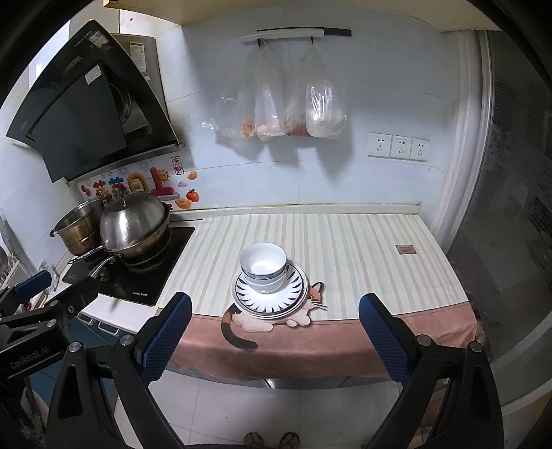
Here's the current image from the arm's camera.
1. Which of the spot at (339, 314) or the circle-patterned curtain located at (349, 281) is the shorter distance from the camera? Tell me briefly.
There isn't a circle-patterned curtain in this view.
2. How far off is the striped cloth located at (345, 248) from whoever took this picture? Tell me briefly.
The camera is 27.6 inches from the striped cloth located at (345, 248).
